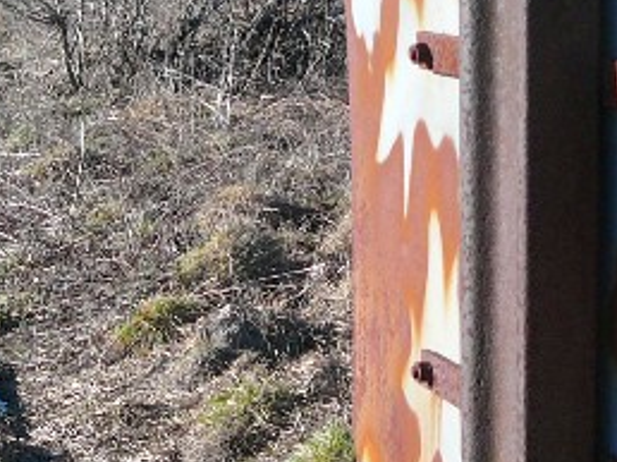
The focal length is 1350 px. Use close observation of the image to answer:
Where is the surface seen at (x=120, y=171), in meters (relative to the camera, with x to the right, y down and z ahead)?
(-1.51, -0.48, 10.80)

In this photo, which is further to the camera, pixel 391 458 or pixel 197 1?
pixel 197 1

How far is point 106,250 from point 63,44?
21.0 feet

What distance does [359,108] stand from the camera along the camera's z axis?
6.20ft

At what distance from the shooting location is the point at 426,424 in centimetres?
175

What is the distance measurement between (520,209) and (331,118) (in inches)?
434

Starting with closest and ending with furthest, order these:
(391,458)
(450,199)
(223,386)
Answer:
(450,199) < (391,458) < (223,386)

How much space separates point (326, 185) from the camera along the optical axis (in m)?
9.69

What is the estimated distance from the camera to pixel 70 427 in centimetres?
664

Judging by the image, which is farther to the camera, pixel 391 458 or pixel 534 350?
pixel 391 458

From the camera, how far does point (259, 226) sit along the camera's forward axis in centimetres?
855

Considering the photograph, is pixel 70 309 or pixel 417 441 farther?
pixel 70 309

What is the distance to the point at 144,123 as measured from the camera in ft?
40.7

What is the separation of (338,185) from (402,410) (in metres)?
7.87

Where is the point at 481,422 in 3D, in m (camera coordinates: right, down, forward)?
(0.18, 0.20, 1.40)

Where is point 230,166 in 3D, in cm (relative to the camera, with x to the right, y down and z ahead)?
(-60, -50, 1038)

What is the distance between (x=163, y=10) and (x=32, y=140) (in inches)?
97.5

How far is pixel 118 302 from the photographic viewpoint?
809cm

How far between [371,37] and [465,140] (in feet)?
1.56

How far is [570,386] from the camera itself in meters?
1.34

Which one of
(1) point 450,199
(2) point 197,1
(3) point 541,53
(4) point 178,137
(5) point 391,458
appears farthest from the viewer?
(2) point 197,1

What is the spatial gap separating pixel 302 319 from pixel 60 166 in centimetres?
447

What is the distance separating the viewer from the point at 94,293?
27.3 ft
